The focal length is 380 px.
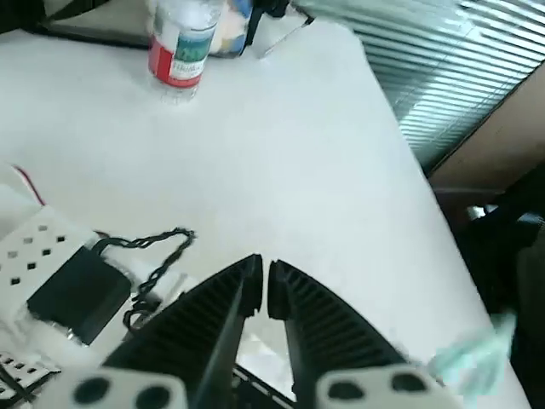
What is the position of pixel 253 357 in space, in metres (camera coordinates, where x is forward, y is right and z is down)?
(0.373, -0.027, 0.148)

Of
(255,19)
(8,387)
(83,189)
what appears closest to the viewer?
(8,387)

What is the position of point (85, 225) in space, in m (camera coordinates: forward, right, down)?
(0.362, -0.183, 0.019)

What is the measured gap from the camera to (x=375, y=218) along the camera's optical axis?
52.8cm

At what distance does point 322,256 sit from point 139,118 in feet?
0.877

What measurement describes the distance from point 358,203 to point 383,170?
0.284ft

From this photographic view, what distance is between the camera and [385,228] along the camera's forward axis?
52.7cm

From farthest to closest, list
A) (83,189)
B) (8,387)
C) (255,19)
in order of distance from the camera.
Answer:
(255,19)
(83,189)
(8,387)

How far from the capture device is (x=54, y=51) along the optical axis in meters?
0.434

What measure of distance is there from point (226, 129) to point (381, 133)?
0.878ft

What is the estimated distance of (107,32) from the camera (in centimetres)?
46.3

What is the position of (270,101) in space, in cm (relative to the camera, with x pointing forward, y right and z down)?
(54.7, -1.5, -14.7)

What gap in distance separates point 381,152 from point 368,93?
0.407ft

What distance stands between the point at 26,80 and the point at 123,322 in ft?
0.903

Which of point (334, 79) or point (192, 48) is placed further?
point (334, 79)

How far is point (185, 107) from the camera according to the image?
0.477 meters

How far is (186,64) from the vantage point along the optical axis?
0.429 m

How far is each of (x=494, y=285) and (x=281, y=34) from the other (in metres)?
0.522

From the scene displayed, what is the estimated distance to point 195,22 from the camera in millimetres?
390

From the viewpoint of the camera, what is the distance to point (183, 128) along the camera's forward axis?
462mm

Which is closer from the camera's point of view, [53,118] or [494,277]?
[53,118]

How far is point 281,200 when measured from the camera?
0.475 m
